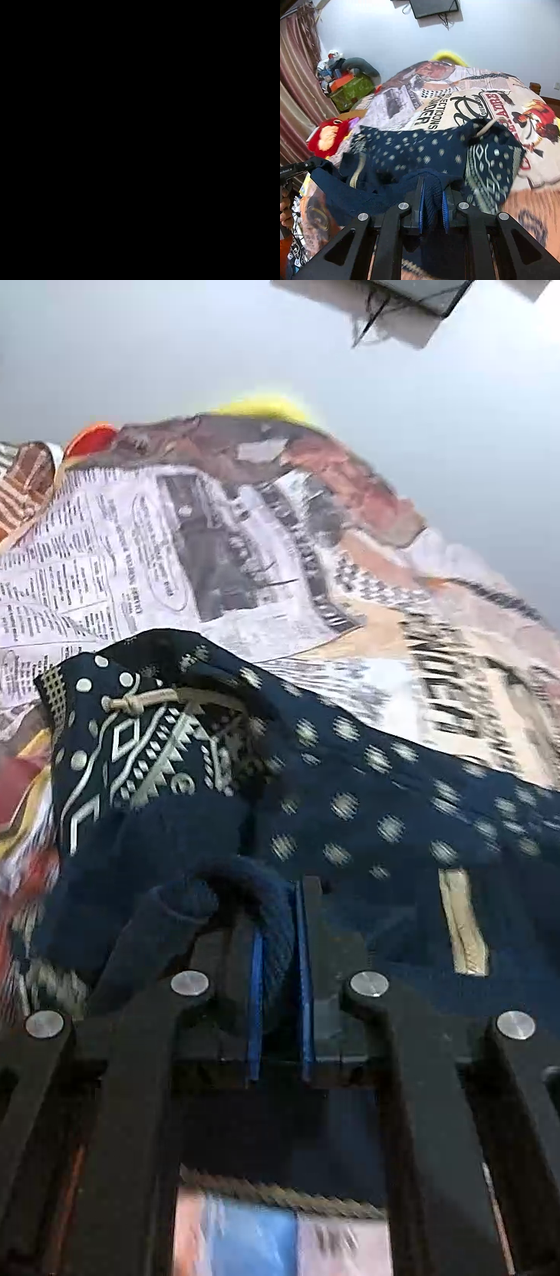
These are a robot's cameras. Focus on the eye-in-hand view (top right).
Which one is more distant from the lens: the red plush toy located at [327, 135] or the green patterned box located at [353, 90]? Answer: The green patterned box.
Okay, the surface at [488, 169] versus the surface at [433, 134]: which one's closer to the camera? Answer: The surface at [488, 169].
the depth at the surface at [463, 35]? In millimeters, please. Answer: 878 mm.
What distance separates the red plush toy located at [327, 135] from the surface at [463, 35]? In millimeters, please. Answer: 1285 mm.
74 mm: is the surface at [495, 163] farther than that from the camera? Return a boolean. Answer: True
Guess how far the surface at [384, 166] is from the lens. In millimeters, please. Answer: 271 mm.
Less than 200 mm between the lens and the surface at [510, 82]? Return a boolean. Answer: False
